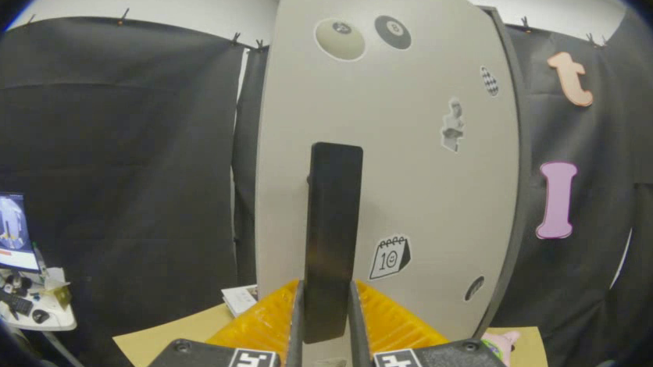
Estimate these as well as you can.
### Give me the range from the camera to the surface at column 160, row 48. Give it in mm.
871

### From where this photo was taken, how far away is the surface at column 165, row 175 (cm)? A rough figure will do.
101

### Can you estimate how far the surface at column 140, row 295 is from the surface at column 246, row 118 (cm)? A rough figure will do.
124

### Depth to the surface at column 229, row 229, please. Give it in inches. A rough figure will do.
52

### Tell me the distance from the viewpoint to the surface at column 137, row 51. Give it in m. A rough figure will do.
0.77

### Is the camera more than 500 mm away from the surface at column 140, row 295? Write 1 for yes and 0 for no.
1

